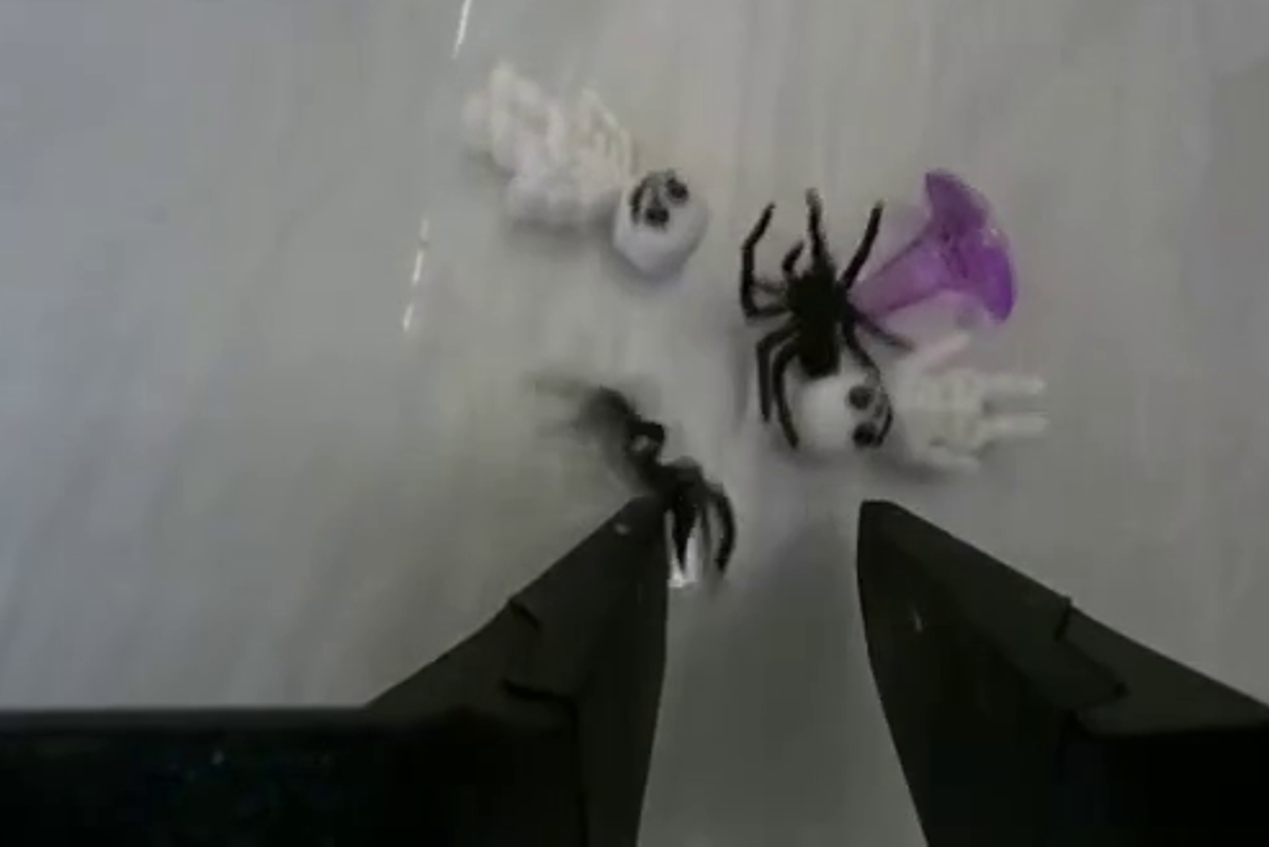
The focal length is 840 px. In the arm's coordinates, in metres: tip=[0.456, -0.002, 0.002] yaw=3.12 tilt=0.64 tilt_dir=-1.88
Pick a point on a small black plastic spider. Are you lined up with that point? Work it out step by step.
Small black plastic spider: pixel (662, 477)
Where the gripper would land if it went straight down: (759, 539)
Offset right in the image ≈ -0.014 m
Offset up in the image ≈ 0.008 m
Image right, in the arm's axes = (cos(yaw), sin(yaw)) = (cos(3.12), sin(3.12)) = (-1.000, 0.022)
Image up, in the arm's axes = (-sin(yaw), cos(yaw)) = (-0.022, -1.000)
Move = offset right * image right + offset up * image up = -0.014 * (-1.000, 0.022) + 0.008 * (-0.022, -1.000) = (0.014, -0.008) m
New position = tip + move = (0.456, -0.002) + (0.014, -0.008) = (0.470, -0.010) m
Length of the move = sqrt(0.014^2 + (-0.008)^2) = 0.016 m
Lined up (within 0.02 m)? 0.016 < 0.02, so yes
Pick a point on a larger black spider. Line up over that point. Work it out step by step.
Larger black spider: pixel (809, 320)
Where the gripper would land if it went straight down: (759, 539)
Offset right in the image ≈ 0.005 m
Offset up in the image ≈ 0.030 m
Image right, in the arm's axes = (cos(yaw), sin(yaw)) = (cos(3.12), sin(3.12)) = (-1.000, 0.022)
Image up, in the arm's axes = (-sin(yaw), cos(yaw)) = (-0.022, -1.000)
Move = offset right * image right + offset up * image up = 0.005 * (-1.000, 0.022) + 0.030 * (-0.022, -1.000) = (-0.006, -0.030) m
New position = tip + move = (0.456, -0.002) + (-0.006, -0.030) = (0.450, -0.032) m
Length of the move = sqrt((-0.006)^2 + (-0.030)^2) = 0.031 m
Lined up before moving (within 0.02 m)? 0.031 >= 0.02, so no
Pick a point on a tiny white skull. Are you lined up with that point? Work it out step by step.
Tiny white skull: pixel (660, 214)
Where the gripper would land if it went straight down: (759, 539)
Offset right in the image ≈ -0.016 m
Offset up in the image ≈ 0.043 m
Image right, in the arm's axes = (cos(yaw), sin(yaw)) = (cos(3.12), sin(3.12)) = (-1.000, 0.022)
Image up, in the arm's axes = (-sin(yaw), cos(yaw)) = (-0.022, -1.000)
Move = offset right * image right + offset up * image up = -0.016 * (-1.000, 0.022) + 0.043 * (-0.022, -1.000) = (0.015, -0.043) m
New position = tip + move = (0.456, -0.002) + (0.015, -0.043) = (0.471, -0.045) m
Length of the move = sqrt(0.015^2 + (-0.043)^2) = 0.046 m
Lined up (within 0.02 m)? 0.046 >= 0.02, so no
